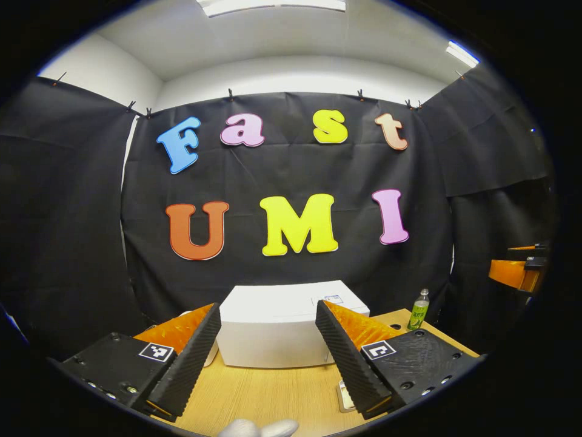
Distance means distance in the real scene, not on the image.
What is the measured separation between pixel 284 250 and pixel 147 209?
0.68 meters

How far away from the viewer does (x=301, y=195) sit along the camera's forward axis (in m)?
0.83

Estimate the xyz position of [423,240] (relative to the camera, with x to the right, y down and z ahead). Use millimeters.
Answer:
(670, 117, 802)

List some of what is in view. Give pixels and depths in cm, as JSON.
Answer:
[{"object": "microwave", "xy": [278, 325], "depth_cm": 37.2}]

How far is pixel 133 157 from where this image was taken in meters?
0.72

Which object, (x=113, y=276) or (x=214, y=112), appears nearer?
(x=113, y=276)

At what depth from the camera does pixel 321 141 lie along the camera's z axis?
86.0cm

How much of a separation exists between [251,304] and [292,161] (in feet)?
2.21

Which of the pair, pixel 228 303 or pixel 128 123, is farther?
pixel 128 123

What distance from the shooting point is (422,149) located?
0.86 meters

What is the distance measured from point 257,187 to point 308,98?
0.65 meters

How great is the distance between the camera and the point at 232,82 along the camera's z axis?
884 mm

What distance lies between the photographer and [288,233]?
0.81m

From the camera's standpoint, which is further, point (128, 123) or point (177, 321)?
point (128, 123)

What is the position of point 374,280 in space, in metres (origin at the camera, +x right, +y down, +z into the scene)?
(0.398, 0.322, 0.809)

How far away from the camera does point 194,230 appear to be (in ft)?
2.49

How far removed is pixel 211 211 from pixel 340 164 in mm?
632

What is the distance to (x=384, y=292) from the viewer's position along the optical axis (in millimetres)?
798
